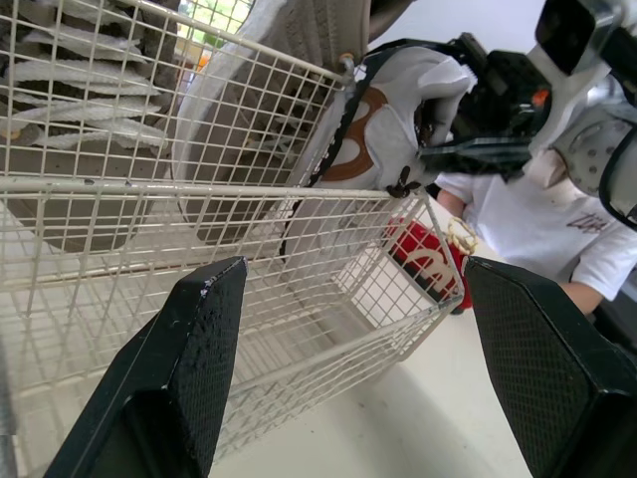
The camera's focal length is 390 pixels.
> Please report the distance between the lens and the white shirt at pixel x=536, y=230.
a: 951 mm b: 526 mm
a: 951 mm
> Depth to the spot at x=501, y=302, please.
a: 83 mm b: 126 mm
a: 83 mm
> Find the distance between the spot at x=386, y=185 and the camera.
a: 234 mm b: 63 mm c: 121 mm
a: 234 mm
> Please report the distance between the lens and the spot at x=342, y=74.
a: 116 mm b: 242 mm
b: 242 mm
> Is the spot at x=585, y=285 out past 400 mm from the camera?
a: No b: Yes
b: Yes
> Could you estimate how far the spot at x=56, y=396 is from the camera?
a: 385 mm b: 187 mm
b: 187 mm
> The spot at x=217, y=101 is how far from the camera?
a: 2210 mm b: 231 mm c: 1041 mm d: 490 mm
b: 231 mm
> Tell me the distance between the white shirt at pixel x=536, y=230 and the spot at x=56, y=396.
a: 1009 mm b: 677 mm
a: 1009 mm
